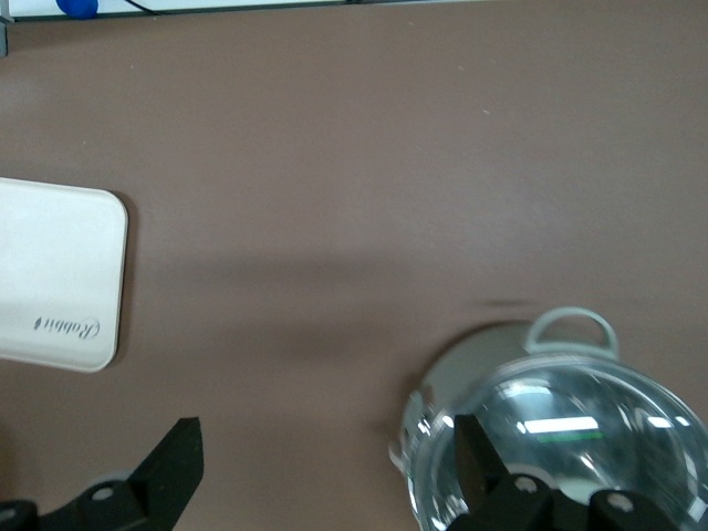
Find the depth of pixel (430, 87). Round it.

Somewhere near 18 inches.

what is distance of pixel (170, 197) to the camera
Round it.

I'd say 20 inches.

What distance is there between pixel (170, 197) and pixel (231, 143)? Round it.

Around 4 inches.

